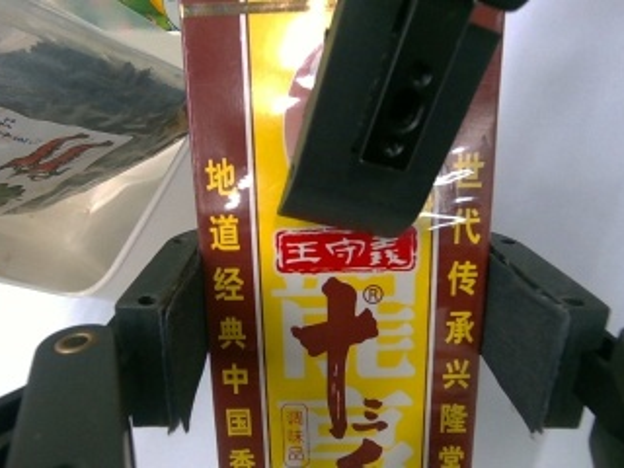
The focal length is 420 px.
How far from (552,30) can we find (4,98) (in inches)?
8.48

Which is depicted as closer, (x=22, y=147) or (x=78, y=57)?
(x=78, y=57)

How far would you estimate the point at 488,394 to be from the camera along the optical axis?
148 mm

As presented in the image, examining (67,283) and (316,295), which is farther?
(67,283)

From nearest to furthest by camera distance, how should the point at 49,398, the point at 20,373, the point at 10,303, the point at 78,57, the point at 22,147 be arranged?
the point at 49,398 → the point at 78,57 → the point at 22,147 → the point at 20,373 → the point at 10,303

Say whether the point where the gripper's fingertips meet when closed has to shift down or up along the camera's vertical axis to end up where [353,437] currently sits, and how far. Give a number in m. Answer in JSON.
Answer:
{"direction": "down", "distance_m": 0.034}

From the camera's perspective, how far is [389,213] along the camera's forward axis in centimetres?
6.7

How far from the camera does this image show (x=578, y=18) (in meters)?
0.18

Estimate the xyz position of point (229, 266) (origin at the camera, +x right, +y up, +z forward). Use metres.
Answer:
(-0.015, -0.006, 0.078)

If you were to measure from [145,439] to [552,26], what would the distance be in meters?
0.27

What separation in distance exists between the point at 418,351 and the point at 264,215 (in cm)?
4.0

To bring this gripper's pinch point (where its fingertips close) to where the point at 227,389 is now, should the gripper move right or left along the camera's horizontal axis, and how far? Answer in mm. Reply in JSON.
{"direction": "left", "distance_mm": 22}

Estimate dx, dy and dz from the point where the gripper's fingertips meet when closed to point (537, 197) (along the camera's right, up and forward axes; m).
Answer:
(0.081, 0.021, 0.051)

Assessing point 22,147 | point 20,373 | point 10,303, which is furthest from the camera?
point 10,303

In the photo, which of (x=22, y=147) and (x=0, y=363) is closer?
(x=22, y=147)

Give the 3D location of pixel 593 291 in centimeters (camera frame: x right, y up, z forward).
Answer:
(9.5, -1.9, 14.5)

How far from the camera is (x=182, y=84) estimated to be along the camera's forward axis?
17.7 centimetres

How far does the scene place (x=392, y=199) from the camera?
0.07m

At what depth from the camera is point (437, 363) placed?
8.3cm

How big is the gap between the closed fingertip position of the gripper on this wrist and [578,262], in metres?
0.10

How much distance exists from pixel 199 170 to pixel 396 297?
43mm

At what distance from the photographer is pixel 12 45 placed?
0.12m

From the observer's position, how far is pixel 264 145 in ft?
0.24

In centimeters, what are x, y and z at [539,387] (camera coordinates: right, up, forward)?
(3.7, -2.5, 7.1)

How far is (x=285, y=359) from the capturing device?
0.08m

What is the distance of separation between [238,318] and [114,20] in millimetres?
112

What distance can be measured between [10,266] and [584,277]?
0.768ft
